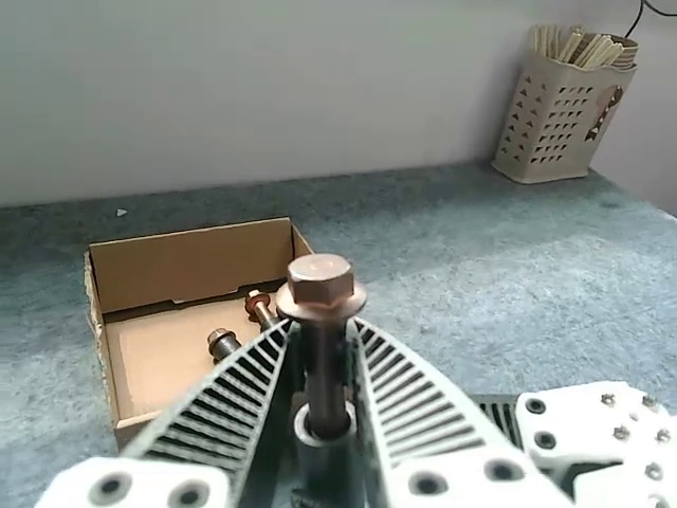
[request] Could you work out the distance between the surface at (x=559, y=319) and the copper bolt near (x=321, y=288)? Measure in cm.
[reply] 37.0 centimetres
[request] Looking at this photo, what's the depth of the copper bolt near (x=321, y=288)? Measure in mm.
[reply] 115 millimetres
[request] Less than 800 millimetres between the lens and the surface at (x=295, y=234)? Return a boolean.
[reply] True
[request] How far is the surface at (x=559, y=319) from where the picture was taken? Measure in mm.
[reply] 423 millimetres
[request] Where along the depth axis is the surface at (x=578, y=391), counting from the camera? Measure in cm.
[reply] 13.5 centimetres
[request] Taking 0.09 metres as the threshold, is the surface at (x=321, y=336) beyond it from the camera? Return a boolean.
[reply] True
